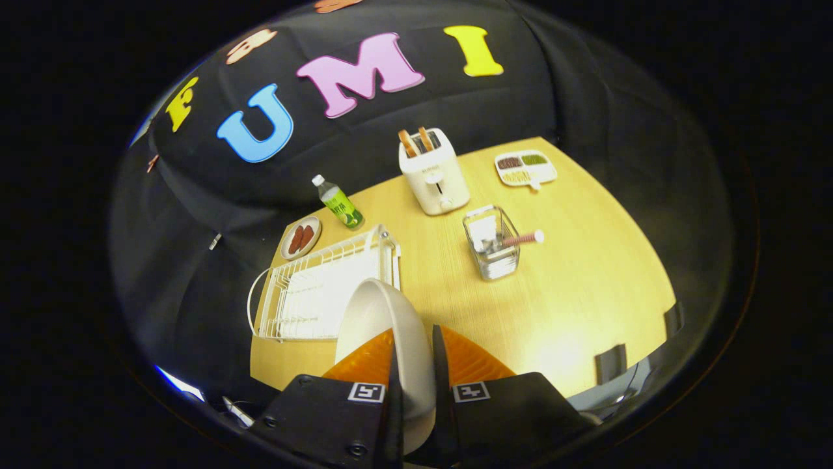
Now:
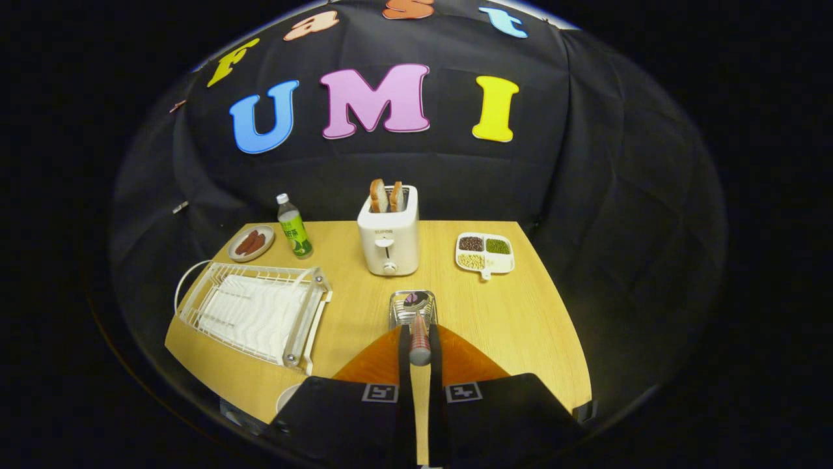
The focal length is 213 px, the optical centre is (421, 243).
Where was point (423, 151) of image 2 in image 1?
[428, 99]
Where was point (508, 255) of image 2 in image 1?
[547, 164]
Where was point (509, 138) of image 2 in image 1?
[500, 70]
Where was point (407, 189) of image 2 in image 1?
[432, 132]
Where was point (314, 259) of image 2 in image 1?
[369, 224]
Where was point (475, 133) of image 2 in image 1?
[468, 72]
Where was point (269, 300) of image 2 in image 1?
[342, 278]
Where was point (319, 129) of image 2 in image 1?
[320, 113]
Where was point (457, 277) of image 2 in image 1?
[509, 194]
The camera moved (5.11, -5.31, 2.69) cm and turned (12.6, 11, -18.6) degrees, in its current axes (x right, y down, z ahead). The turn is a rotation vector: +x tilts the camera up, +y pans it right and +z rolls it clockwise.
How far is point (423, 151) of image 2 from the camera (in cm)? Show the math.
Same point in image 1: (428, 99)
Lens distortion: too large to triangulate
Depth: about 65.1 cm
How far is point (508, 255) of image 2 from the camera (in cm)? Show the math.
Same point in image 1: (547, 164)
Lens distortion: too large to triangulate
Depth: about 52.3 cm
